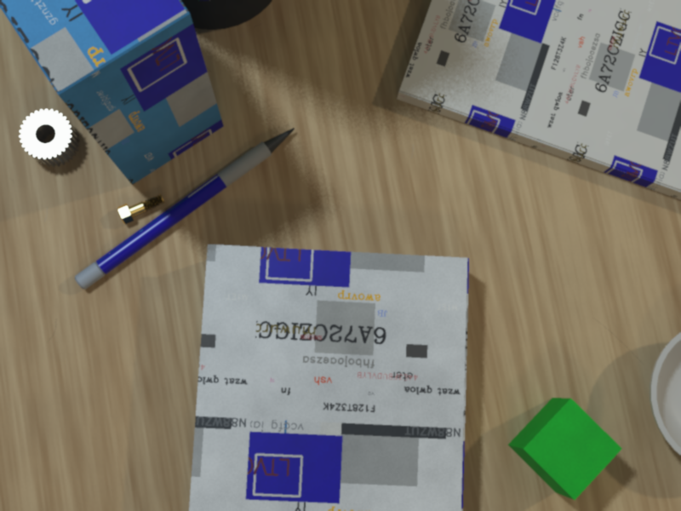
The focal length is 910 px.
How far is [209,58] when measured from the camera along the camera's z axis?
0.53m

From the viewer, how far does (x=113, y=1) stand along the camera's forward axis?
1.194ft

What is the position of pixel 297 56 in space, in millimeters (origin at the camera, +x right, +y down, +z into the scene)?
(-25, -116, 528)

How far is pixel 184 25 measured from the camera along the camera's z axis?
1.218 feet

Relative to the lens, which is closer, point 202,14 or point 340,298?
point 340,298

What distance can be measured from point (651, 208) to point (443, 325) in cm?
14.8

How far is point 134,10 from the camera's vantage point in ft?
1.19

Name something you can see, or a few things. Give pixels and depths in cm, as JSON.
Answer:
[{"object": "gear", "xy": [42, 129], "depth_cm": 50.4}, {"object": "cube", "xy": [564, 447], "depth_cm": 46.4}, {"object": "box", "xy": [123, 74], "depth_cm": 37.8}, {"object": "pen", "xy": [179, 211], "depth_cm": 50.2}]

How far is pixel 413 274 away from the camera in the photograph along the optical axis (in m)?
0.48

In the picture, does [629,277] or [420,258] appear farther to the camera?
[629,277]

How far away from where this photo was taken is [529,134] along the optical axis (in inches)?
20.18

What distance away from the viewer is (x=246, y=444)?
463 mm

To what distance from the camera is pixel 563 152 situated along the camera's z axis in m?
0.52

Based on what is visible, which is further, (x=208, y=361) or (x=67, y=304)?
(x=67, y=304)

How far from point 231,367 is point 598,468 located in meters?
0.19

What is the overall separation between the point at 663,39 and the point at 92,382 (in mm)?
377

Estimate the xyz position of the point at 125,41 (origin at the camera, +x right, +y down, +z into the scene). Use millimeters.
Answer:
(-86, -85, 362)

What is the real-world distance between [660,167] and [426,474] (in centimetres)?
21.8
